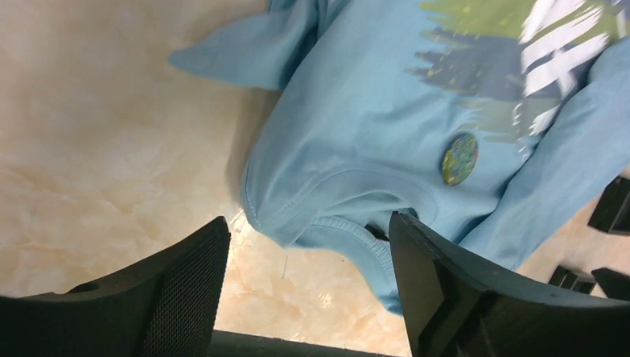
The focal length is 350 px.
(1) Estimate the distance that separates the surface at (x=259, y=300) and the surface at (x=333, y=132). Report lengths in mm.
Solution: roughly 133mm
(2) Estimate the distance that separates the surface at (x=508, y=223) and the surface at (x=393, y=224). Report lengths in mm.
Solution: roughly 233mm
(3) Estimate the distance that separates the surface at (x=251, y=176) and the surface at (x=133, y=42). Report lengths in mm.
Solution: roughly 90mm
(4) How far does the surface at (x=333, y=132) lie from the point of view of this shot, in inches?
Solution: roughly 8.9in
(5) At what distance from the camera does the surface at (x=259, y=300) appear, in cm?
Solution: roughly 25.4cm
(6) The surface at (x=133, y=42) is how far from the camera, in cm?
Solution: roughly 16.7cm
